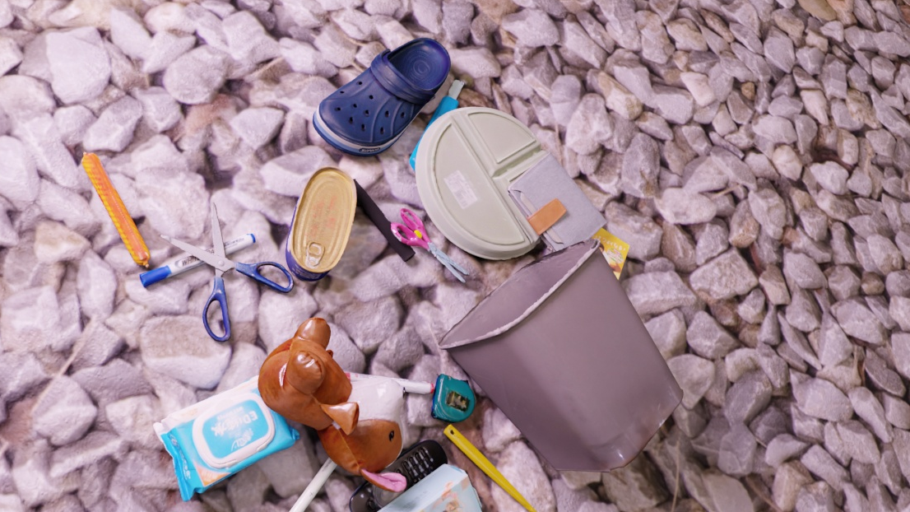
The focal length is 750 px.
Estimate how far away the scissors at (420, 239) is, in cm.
102.4
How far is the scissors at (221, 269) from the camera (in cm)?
91.0
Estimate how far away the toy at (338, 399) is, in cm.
83.3
